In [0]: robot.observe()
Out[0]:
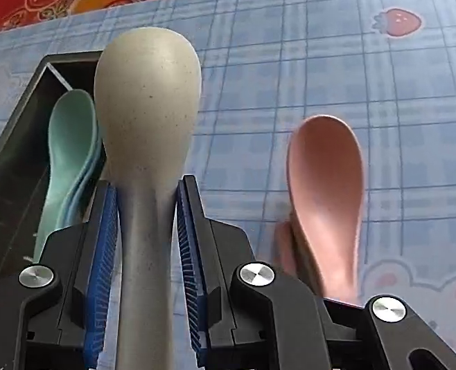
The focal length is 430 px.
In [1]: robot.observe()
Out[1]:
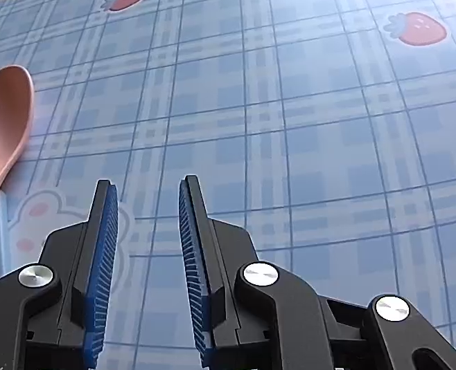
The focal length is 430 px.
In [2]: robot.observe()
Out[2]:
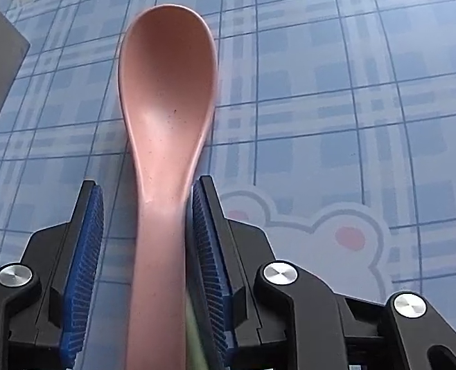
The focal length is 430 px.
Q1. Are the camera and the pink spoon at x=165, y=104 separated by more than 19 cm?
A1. No.

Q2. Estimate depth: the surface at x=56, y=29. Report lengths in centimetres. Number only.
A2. 21.0

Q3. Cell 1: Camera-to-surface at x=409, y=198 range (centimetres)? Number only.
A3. 14.3

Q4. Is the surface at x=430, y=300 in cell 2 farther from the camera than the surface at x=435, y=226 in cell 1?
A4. No.

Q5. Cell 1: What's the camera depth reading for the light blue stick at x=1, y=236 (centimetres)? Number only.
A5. 16.9

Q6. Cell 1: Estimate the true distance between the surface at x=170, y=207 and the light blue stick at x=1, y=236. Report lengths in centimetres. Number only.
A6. 7.8

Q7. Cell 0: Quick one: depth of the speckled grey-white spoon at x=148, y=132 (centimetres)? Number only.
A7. 12.3

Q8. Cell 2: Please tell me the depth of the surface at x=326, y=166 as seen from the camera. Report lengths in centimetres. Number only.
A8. 13.5

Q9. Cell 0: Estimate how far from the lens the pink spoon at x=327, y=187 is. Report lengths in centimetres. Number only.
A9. 19.0

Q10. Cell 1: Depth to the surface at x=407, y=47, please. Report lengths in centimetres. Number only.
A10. 17.6

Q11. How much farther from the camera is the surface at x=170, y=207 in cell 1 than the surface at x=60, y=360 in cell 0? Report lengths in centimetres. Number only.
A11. 9.8

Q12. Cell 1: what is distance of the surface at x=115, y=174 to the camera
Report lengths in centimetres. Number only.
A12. 18.0

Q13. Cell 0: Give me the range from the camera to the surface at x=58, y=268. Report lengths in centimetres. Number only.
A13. 8.4

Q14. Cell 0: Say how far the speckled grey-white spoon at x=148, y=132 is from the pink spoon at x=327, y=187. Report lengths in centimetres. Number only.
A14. 9.7

